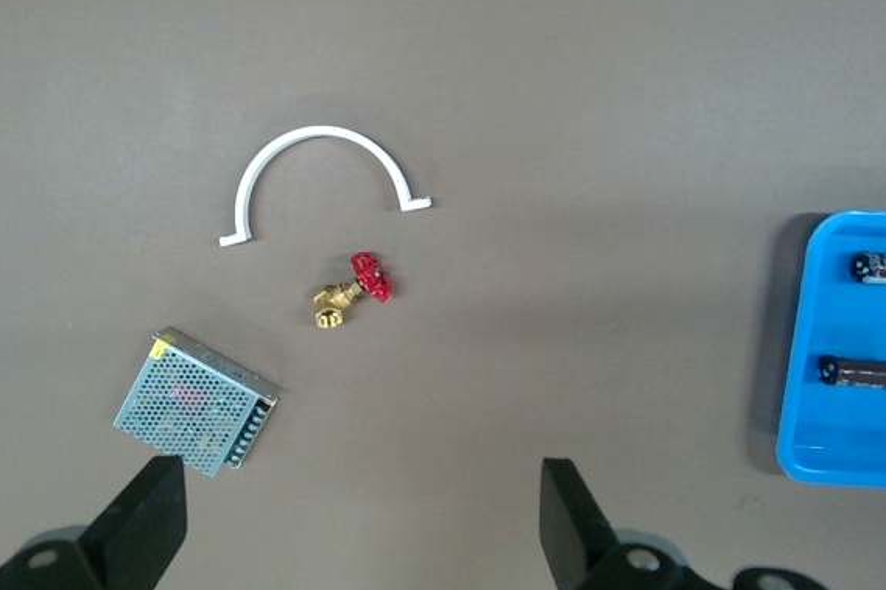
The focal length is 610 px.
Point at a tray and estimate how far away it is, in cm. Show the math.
Pixel: (832, 351)
Endpoints: (835, 215), (835, 483)
Apparent size = 483 - 215 = 268 px
True size: about 26.0 cm
Depth = focal length * true size / apparent size = 610 * 26.0 / 268 = 59.2 cm
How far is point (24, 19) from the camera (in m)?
0.557
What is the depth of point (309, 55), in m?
0.558
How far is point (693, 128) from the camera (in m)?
0.564
